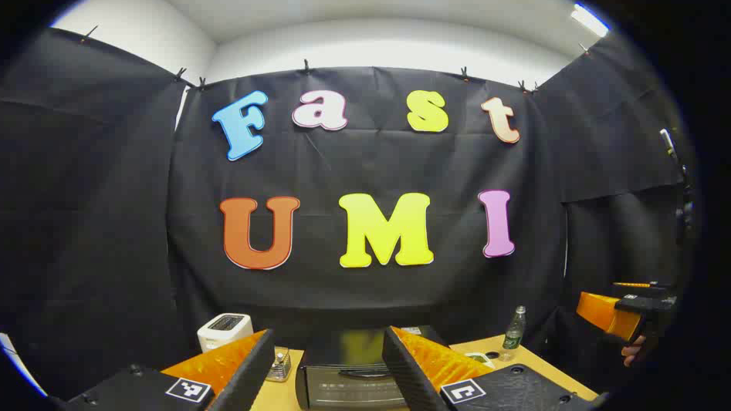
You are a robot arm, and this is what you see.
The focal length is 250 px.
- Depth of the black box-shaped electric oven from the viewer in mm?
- That's 345 mm.
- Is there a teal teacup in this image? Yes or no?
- No
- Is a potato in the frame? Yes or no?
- No
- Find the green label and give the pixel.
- (511, 341)
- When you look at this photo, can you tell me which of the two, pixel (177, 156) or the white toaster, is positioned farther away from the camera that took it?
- Pixel (177, 156).
